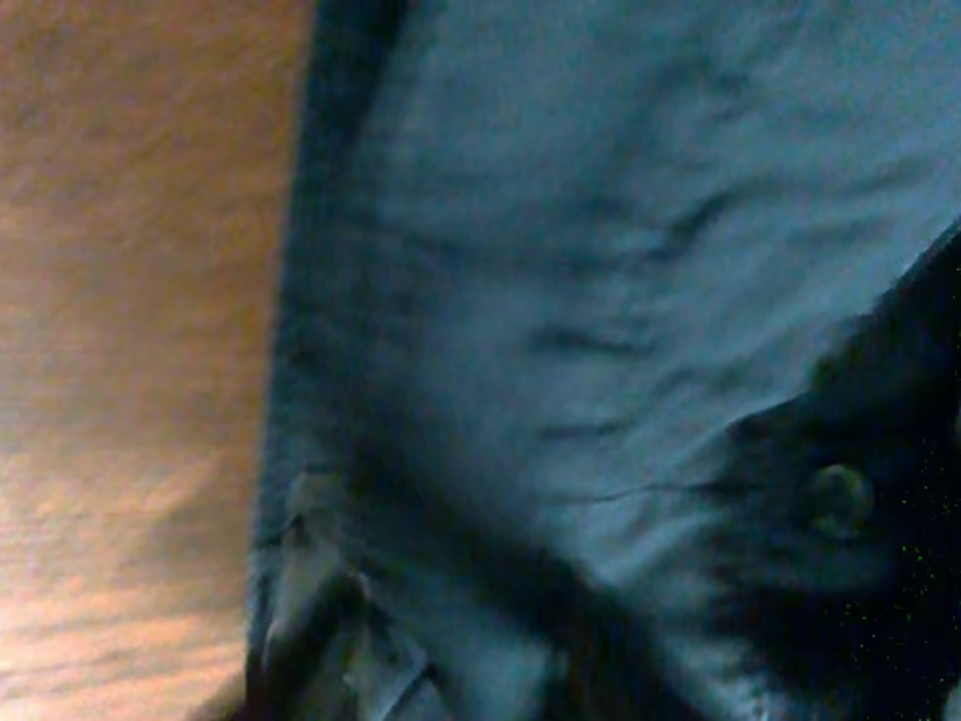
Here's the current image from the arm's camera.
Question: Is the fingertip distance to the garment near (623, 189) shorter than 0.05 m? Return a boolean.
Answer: False

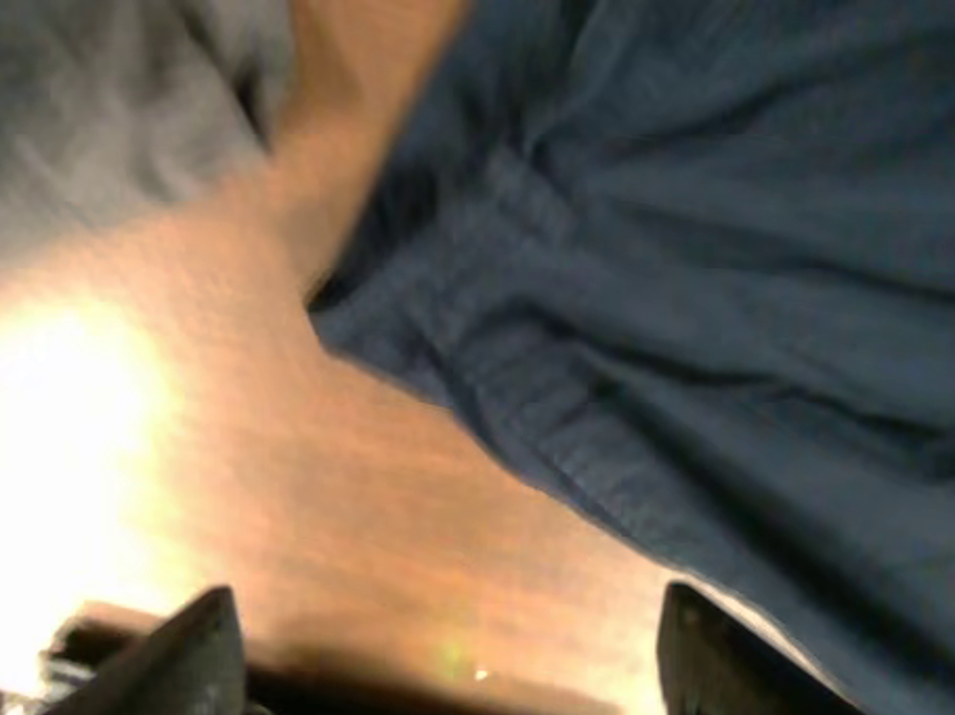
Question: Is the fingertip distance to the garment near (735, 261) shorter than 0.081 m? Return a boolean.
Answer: False

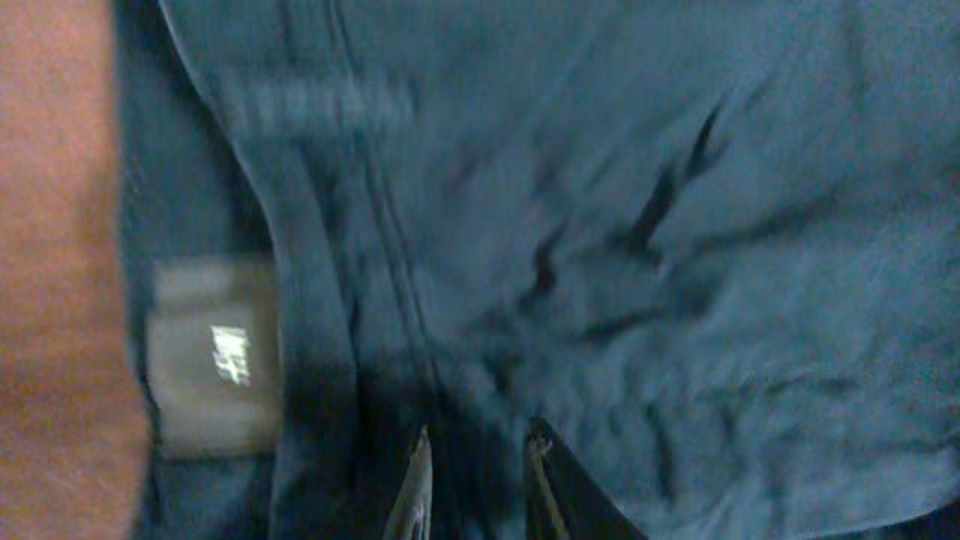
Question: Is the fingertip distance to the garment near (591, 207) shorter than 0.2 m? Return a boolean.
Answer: True

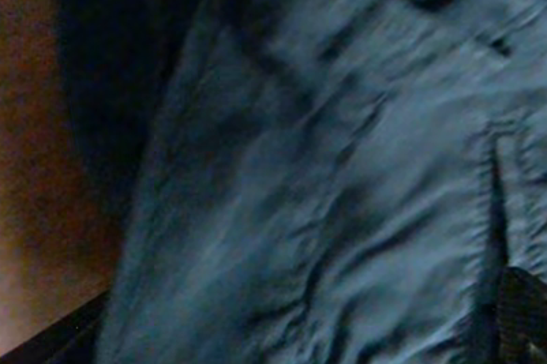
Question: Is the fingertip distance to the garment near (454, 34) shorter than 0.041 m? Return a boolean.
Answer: False

